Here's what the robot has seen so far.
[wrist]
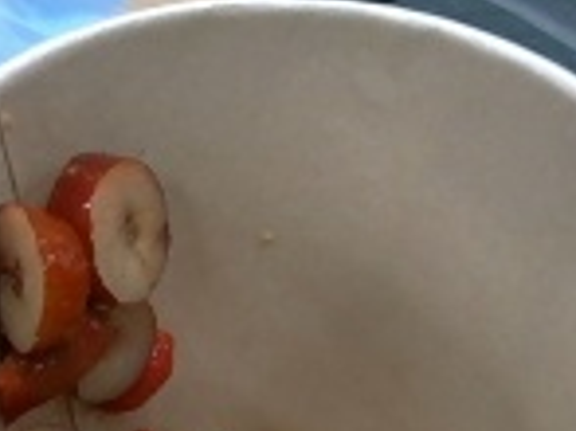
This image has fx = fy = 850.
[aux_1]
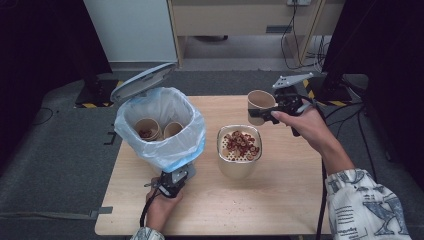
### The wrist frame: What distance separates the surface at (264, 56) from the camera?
Around 106 mm

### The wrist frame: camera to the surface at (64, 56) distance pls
Around 92 mm

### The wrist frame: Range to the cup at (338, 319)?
Around 141 mm

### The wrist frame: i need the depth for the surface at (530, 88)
Around 96 mm

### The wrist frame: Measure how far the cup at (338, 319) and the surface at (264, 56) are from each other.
Around 52 mm

